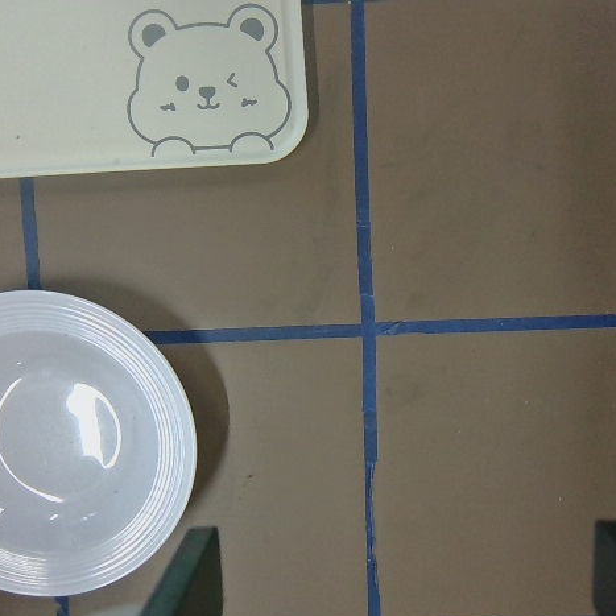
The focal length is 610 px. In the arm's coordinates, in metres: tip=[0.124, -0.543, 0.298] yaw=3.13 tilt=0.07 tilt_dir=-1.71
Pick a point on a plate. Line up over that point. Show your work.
Plate: at (66, 438)
Spot straight below the gripper: (371, 376)
Error right in the picture ≈ -0.233 m
Error up in the picture ≈ -0.042 m
Picture right, in the arm's axes = (cos(yaw), sin(yaw)) = (cos(3.13), sin(3.13)) = (-1.000, 0.012)
Picture up, in the arm's axes = (-sin(yaw), cos(yaw)) = (-0.012, -1.000)
Move = error right × picture right + error up × picture up = -0.233 × (-1.000, 0.012) + (-0.042) × (-0.012, -1.000) = (0.234, 0.039) m
Goal = tip + move = (0.124, -0.543) + (0.234, 0.039) = (0.358, -0.504) m
Distance to move = √(0.234² + 0.039²) = 0.237 m
Already lined up (within 0.02 m)? 0.237 ≥ 0.02, so no
